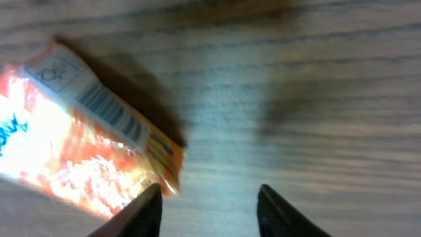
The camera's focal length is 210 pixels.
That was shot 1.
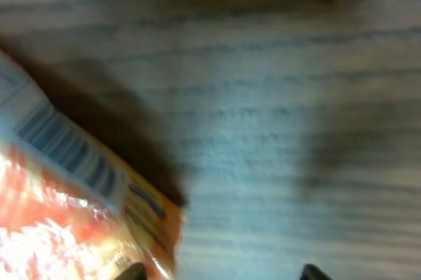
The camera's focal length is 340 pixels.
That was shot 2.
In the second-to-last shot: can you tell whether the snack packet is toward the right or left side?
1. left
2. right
1
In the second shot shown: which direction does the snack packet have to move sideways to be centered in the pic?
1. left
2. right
2
